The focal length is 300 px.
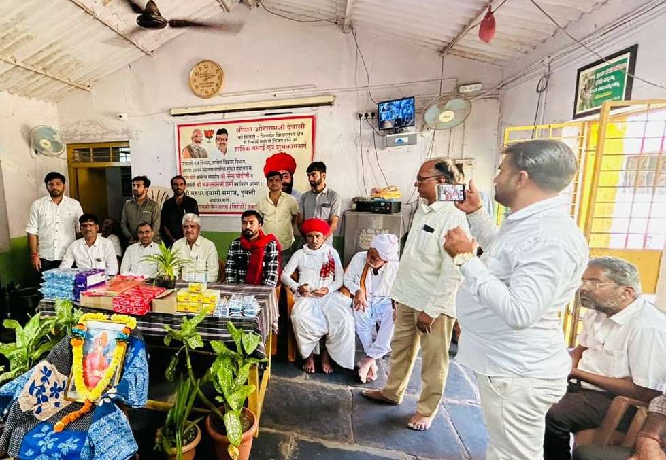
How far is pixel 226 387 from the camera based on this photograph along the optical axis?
139cm

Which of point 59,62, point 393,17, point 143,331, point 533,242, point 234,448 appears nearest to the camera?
point 533,242

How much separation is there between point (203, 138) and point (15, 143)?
2415 mm

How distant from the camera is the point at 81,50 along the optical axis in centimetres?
374

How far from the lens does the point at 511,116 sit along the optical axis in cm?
341

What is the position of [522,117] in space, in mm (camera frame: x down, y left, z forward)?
(-1198, -2018, 3195)

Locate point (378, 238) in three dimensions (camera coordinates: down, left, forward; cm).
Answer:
(7, -41, 267)

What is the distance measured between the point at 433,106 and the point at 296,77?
5.97 feet

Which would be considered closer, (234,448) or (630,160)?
(234,448)

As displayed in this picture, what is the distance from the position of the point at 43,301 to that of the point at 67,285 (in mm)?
176

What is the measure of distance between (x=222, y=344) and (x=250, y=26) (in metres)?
4.17

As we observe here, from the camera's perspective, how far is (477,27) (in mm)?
2912

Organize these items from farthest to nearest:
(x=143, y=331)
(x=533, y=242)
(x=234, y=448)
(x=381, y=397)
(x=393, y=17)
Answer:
1. (x=393, y=17)
2. (x=381, y=397)
3. (x=143, y=331)
4. (x=234, y=448)
5. (x=533, y=242)

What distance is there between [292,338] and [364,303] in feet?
2.33

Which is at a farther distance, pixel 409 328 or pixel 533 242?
pixel 409 328

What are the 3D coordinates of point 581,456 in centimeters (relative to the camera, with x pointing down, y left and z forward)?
(97, -106, 128)

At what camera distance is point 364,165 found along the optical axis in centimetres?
397

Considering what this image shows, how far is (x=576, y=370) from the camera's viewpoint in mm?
1494

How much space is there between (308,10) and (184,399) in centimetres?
420

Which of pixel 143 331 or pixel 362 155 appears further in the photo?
pixel 362 155

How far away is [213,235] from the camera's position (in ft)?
14.6

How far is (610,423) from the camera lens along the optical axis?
52.1 inches

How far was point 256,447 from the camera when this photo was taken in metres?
1.76
